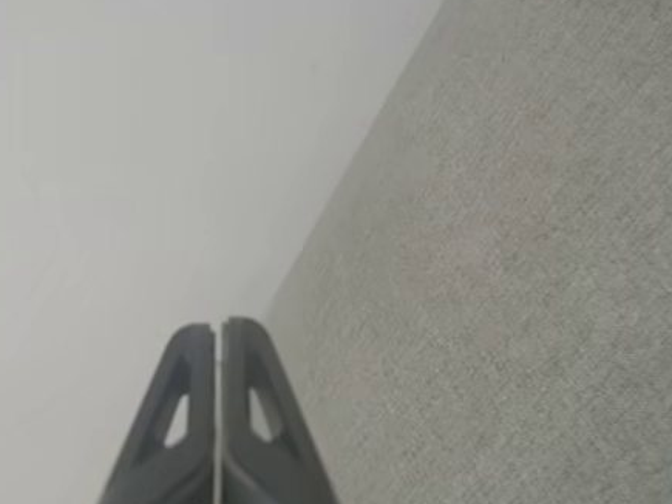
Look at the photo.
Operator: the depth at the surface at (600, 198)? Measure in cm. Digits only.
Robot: 24
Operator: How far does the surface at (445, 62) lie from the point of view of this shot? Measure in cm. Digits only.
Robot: 36
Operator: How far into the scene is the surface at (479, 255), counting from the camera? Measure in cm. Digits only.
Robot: 28
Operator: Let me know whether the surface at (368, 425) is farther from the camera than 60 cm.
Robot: no
